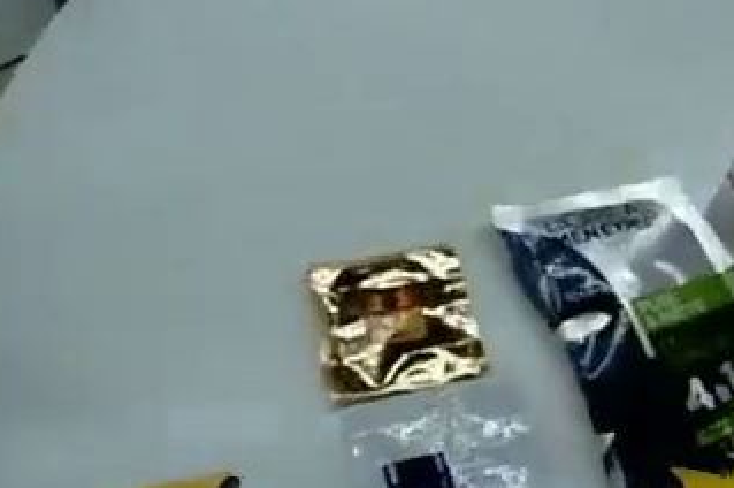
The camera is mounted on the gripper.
width of the gold foil sachet near (401, 332): 6 cm.
